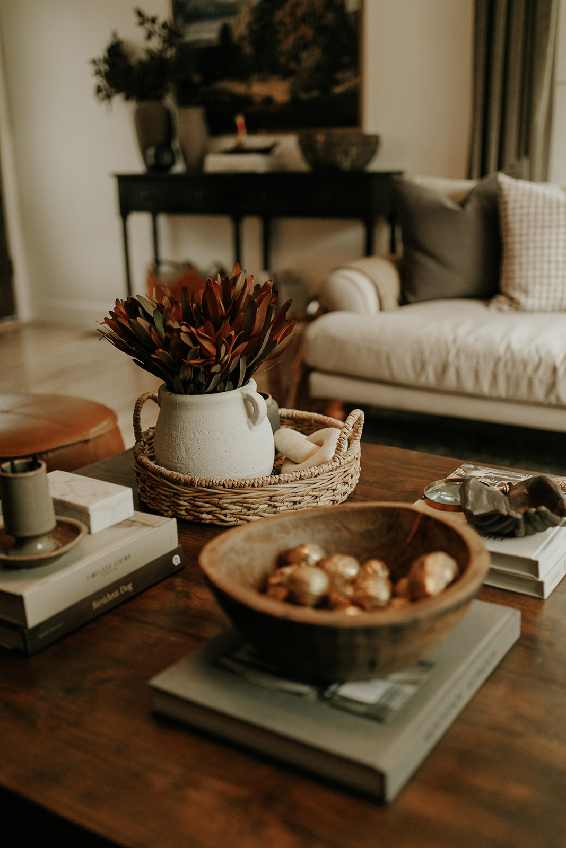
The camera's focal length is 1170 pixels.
Question: Can you see whether the carved wooden bowl seen at 332,627 or the dried burgundy foliage arrangement is farther from the camera? Answer in a sentence.
Answer: Comparing the dried burgundy foliage arrangement and the carved wooden bowl seen at 332,627, the more distant object is the dried burgundy foliage arrangement.

Question: Pick the farther one: the gray hardcover book seen at 340,710 or the woven seagrass basket tray. Answer in a sentence.
Answer: Checking the gray hardcover book seen at 340,710 against the woven seagrass basket tray, the farther from the camera turns out to be the woven seagrass basket tray.

Question: For this image, is the surface at 549,717 less than 250 cm away from the camera? Yes or no?
Answer: Yes

Question: Which is the closer of the two, the surface at 267,538 or the surface at 244,326? Answer in a sentence.
Answer: For the surface at 267,538 versus the surface at 244,326, closer to the camera is the surface at 267,538.

Question: Kindly provide the distance between the gray hardcover book seen at 340,710 and the surface at 267,538. Answer in cm. Answer in a sentence.
Answer: The 3D distance between the gray hardcover book seen at 340,710 and the surface at 267,538 comes to 24 cm.

Question: Give me the depth of the surface at 387,720. Answer in cm. Answer in a sentence.
Answer: From the viewpoint of this photo, the surface at 387,720 is 127 cm away.

